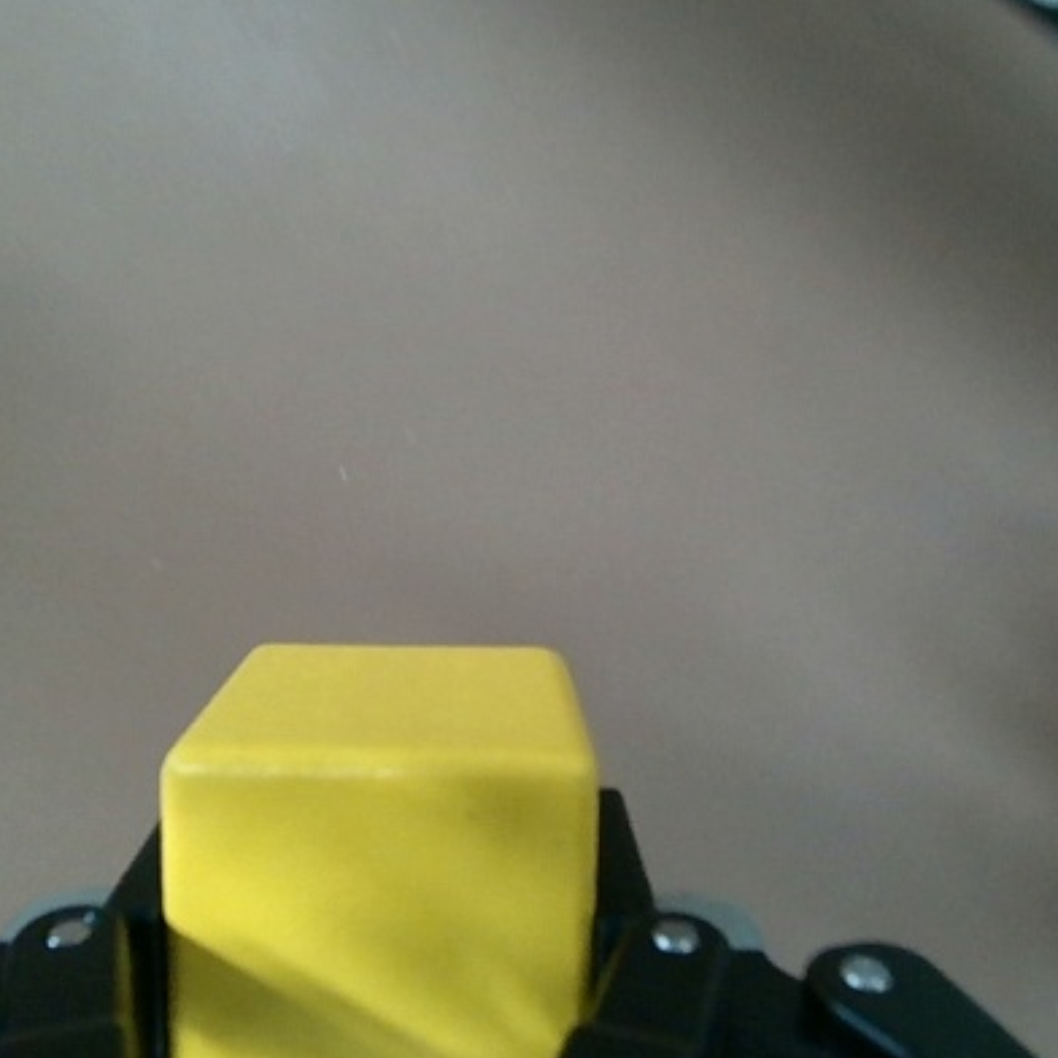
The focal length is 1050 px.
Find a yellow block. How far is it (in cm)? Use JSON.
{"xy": [381, 805], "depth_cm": 11.8}
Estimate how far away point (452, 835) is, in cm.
11.8
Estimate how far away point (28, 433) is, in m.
0.472
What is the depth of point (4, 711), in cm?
48.9
